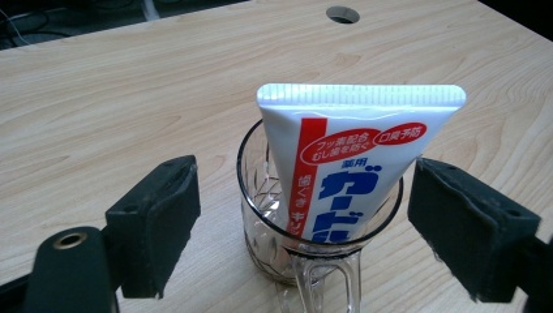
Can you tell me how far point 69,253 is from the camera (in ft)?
0.19

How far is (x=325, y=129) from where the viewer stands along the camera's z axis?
0.259 ft

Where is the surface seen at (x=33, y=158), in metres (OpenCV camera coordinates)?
(-0.203, 0.001, 0.234)

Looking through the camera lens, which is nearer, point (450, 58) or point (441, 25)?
point (450, 58)

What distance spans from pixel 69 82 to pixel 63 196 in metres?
0.14

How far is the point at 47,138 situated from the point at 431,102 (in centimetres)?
29.5

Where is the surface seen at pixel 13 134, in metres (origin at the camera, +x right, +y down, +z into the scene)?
(-0.230, -0.019, 0.245)

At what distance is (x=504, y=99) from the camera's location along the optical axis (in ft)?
1.08

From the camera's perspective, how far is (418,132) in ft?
0.28

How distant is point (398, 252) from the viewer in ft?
0.70

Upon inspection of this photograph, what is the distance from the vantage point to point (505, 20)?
0.44m

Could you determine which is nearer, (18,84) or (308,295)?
(308,295)

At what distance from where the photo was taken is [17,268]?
186mm

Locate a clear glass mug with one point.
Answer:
[261,215]

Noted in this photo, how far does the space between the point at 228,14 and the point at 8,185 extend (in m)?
0.31

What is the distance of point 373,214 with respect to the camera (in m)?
0.11

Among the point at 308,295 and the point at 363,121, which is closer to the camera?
the point at 363,121

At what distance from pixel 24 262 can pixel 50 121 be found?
12.9cm
